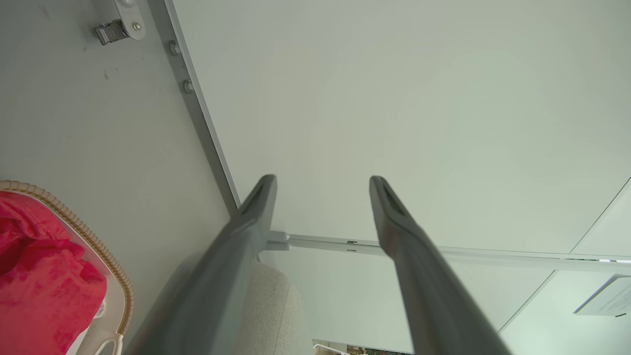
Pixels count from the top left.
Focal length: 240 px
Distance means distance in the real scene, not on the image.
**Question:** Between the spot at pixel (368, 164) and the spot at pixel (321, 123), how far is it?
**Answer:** My estimate is 179 mm.

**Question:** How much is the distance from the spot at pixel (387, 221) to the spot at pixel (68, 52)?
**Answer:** About 577 mm.

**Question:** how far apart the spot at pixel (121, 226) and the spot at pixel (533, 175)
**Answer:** That's roughly 975 mm.

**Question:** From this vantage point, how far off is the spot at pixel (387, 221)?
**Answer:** About 81 mm.

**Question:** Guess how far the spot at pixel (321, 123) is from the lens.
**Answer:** 619 mm.

